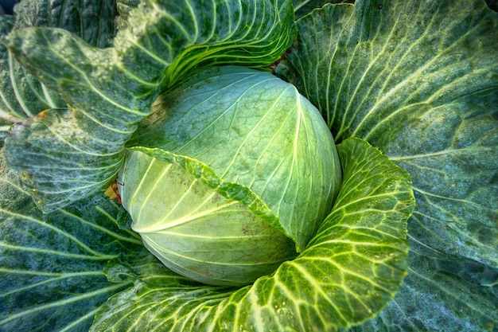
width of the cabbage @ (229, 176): 18.5 centimeters.
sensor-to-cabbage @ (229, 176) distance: 44.4 centimeters.
